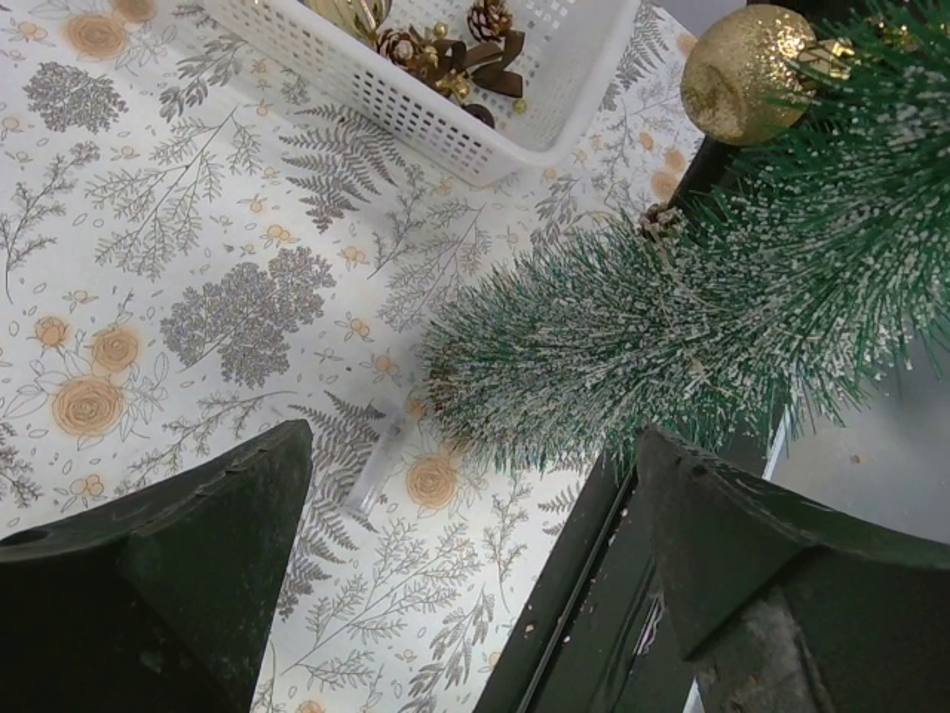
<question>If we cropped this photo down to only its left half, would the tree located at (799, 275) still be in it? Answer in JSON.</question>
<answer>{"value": "no"}</answer>
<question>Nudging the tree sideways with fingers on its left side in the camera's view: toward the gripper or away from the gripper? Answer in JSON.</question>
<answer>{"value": "away from the gripper"}</answer>
